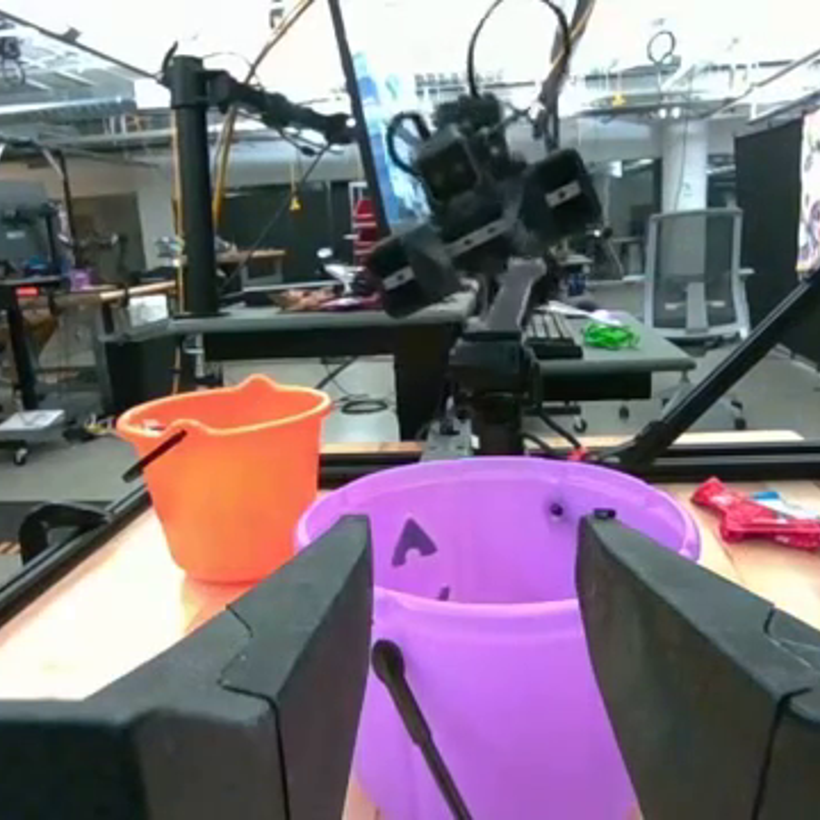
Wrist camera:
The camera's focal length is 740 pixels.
1. Question for the scene: gripper goes 0.6 meters ahead in its facing direction — is the purple bucket at column 472, row 570 still beyond it? Answer yes or no.
no
2. What is the vertical displacement of the purple bucket at column 472, row 570 from the gripper axis in the end effector's frame, in m? Roughly is fine.
down by 0.17
